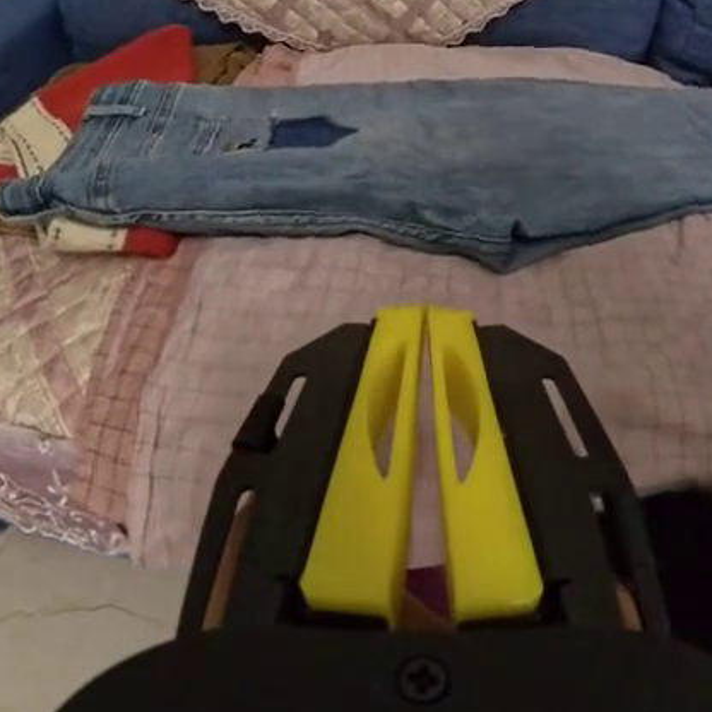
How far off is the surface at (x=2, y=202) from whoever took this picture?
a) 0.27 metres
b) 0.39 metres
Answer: b) 0.39 metres
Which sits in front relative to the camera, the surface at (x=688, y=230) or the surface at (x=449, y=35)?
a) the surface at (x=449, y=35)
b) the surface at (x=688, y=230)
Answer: b) the surface at (x=688, y=230)
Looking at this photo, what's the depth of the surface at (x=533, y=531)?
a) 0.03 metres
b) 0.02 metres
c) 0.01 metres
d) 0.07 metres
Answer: d) 0.07 metres
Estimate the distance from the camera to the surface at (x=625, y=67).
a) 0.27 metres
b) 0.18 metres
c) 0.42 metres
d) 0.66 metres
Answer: d) 0.66 metres
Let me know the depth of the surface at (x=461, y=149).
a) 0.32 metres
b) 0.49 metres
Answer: b) 0.49 metres
